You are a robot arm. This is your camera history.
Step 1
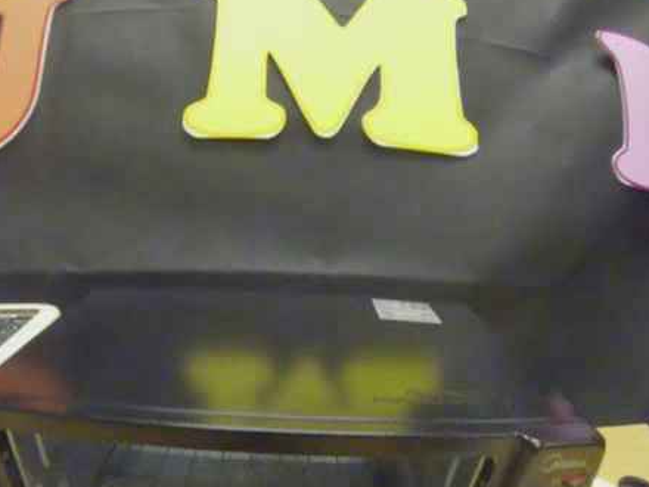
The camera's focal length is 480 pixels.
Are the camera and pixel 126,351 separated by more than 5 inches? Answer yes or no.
Yes.
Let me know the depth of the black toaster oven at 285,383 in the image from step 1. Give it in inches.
About 8.9 inches.
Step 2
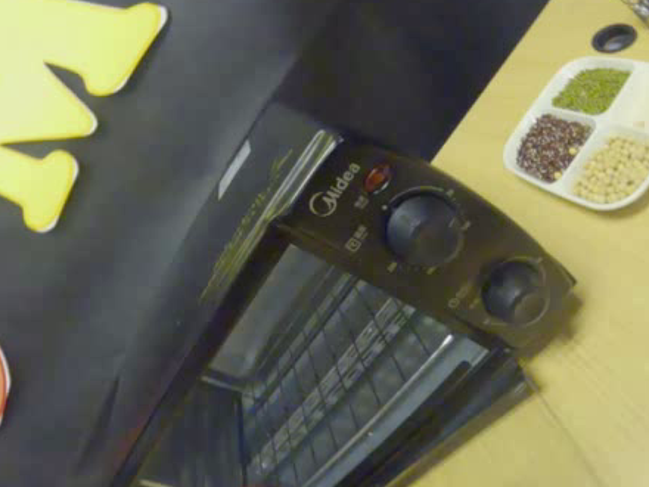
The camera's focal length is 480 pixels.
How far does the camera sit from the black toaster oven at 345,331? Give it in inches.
About 15.7 inches.
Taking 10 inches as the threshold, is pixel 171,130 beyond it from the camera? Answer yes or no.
Yes.
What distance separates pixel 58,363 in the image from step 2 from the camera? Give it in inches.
About 22.2 inches.
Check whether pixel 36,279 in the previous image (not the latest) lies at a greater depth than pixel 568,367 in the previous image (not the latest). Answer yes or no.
No.
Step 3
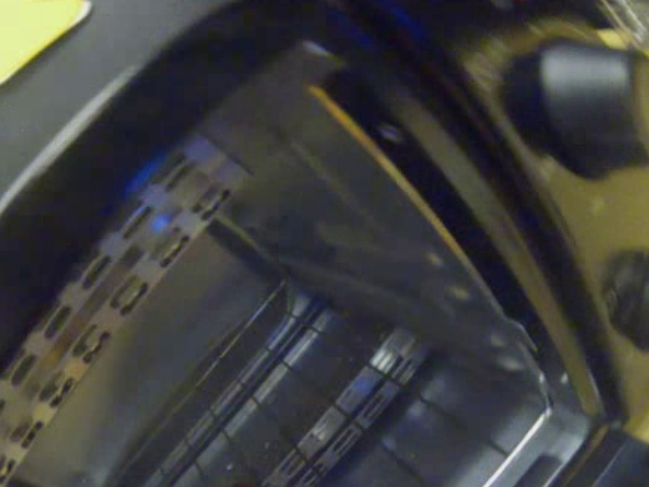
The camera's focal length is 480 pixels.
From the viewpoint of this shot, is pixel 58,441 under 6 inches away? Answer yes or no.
No.
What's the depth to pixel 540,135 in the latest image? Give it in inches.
About 3.1 inches.
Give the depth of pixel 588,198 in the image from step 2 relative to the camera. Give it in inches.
About 11.5 inches.
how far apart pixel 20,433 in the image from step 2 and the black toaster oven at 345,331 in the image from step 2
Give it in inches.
About 21.9 inches.
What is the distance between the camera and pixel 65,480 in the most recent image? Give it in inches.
About 9.9 inches.
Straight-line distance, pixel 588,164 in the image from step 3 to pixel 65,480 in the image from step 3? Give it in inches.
About 13.7 inches.
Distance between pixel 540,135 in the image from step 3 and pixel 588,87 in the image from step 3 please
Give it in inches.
About 0.6 inches.
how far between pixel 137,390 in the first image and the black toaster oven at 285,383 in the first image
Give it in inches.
About 2.9 inches.
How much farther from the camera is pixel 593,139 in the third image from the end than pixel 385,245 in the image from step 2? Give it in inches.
15.2 inches.
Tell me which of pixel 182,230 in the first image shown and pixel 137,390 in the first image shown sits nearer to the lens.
Pixel 137,390 in the first image shown.
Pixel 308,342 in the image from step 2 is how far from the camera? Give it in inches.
About 17.4 inches.
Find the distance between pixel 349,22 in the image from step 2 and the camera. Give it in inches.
About 21.5 inches.
